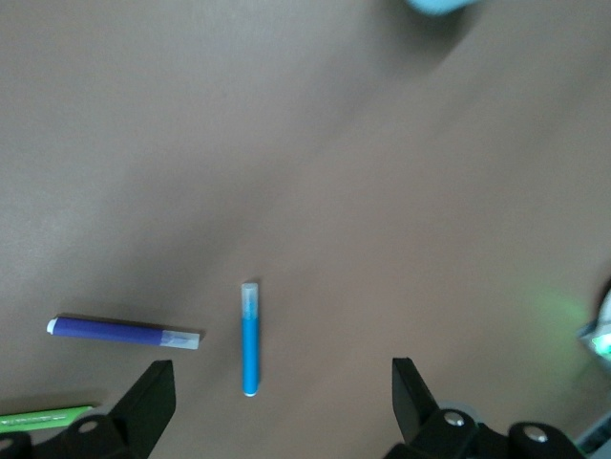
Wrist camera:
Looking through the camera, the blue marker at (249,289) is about 36 centimetres away.
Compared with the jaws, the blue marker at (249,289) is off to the left.
